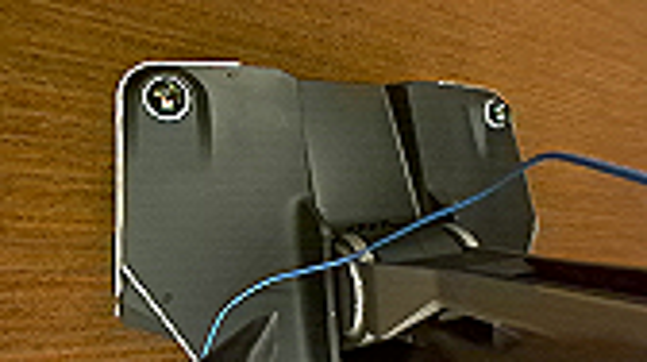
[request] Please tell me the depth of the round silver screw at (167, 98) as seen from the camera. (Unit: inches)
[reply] Close to 16.6 inches.
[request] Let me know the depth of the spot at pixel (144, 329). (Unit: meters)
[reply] Depth: 0.390 meters.
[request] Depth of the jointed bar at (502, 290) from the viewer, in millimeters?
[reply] Maybe 239 millimeters.
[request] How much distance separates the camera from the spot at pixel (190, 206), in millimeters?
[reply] Its depth is about 413 millimeters.
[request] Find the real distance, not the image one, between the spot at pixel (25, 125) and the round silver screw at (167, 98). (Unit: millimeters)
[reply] That's roughly 279 millimeters.
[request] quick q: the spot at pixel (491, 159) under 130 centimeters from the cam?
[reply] yes
